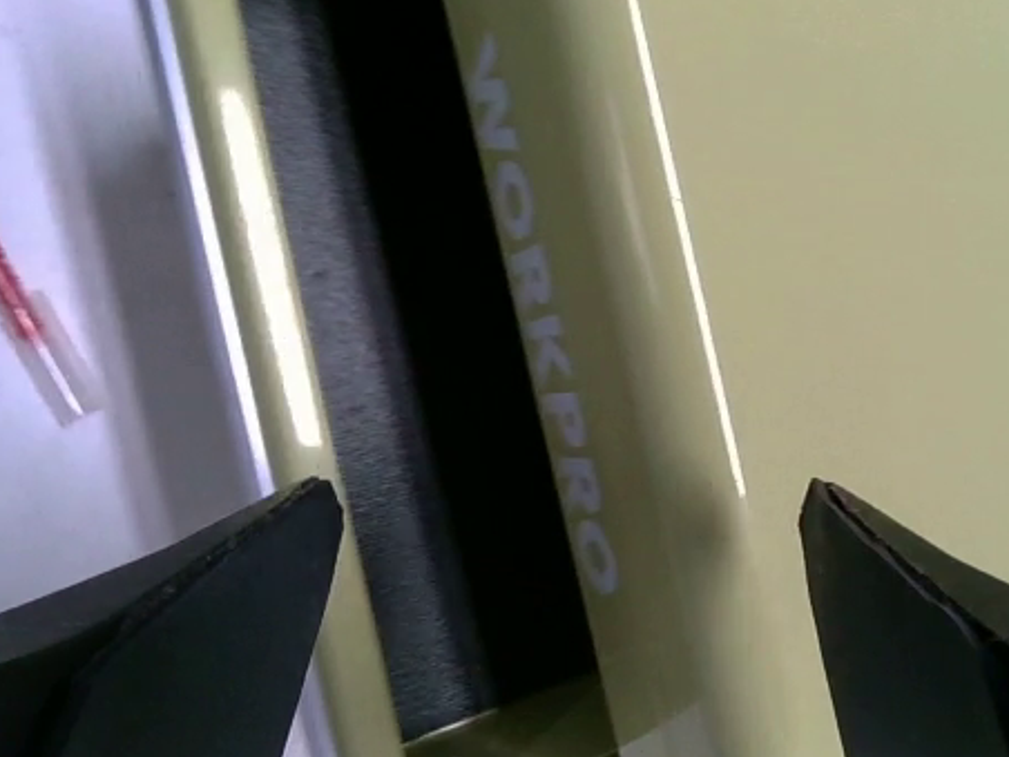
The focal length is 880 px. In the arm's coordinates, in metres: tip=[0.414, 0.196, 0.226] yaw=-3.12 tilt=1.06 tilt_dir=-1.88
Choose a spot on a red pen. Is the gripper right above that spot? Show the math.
Red pen: pixel (41, 342)
Where the gripper would land: (377, 490)
Error right in the picture ~ -0.092 m
Error up in the picture ~ 0.048 m
Picture right, in the arm's axes = (cos(yaw), sin(yaw)) = (cos(-3.12), sin(-3.12)) = (-1.000, -0.022)
Picture up, in the arm's axes = (-sin(yaw), cos(yaw)) = (0.022, -1.000)
Move = error right * picture right + error up * picture up = -0.092 * (-1.000, -0.022) + 0.048 * (0.022, -1.000) = (0.093, -0.046) m
Target = tip + move = (0.414, 0.196) + (0.093, -0.046) = (0.507, 0.150) m
Length of the move = sqrt(0.093**2 + (-0.046)**2) = 0.104 m
Lined up (within 0.02 m)? 0.104 >= 0.02, so no
